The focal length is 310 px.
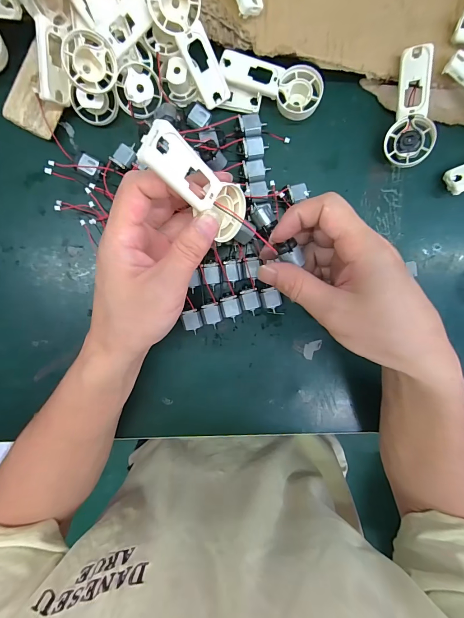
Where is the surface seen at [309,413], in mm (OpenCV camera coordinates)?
(81, 110, 328)

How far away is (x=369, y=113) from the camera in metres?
0.299

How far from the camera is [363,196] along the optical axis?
0.307 metres

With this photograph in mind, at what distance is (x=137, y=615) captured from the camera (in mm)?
179

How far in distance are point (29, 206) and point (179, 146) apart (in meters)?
0.213

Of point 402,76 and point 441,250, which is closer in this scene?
point 402,76

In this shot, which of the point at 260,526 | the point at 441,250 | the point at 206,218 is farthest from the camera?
the point at 441,250

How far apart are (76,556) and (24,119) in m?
0.370

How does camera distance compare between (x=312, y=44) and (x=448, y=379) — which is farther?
(x=312, y=44)

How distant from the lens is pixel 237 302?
30.4cm

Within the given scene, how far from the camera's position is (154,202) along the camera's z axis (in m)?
0.217

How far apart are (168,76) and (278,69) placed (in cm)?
9.5

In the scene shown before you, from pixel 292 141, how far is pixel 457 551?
375mm

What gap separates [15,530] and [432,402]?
337 mm

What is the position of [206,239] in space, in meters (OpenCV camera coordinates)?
(-0.017, -0.046, 0.205)

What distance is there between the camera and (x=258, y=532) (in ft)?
0.821

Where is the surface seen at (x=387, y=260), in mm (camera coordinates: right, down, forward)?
(91, -28, 183)

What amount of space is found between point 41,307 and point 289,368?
256mm

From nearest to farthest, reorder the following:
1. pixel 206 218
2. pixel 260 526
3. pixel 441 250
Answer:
pixel 206 218 → pixel 260 526 → pixel 441 250

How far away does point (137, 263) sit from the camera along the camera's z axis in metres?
0.198

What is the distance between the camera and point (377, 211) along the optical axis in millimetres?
309

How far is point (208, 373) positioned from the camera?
1.070 feet
